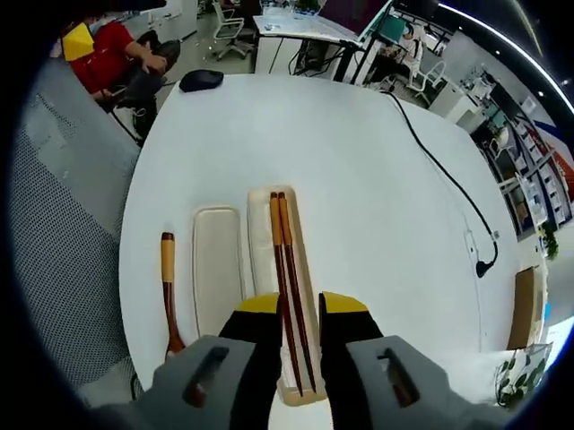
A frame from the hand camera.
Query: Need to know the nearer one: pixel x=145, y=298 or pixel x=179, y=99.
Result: pixel x=145, y=298
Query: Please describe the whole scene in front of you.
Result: A white table in an office holds a pair of wooden chopsticks in a long beige tray, with a matching piece and a wooden utensil beside it. A black mouse sits near the far edge and a black cable runs along the right side. People, chairs and other desks are visible in the background.
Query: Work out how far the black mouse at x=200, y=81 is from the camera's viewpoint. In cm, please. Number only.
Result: 28.5
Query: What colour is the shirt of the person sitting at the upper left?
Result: Red
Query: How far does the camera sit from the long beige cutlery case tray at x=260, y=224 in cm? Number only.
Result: 20.5
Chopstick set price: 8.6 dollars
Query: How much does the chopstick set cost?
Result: The chopstick set costs 8.6 dollars.
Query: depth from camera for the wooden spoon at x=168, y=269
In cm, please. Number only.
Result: 15.9
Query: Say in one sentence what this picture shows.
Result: Your gripper is over a white office table where wooden chopsticks lie in an open beige case.
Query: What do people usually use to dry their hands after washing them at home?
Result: A towel
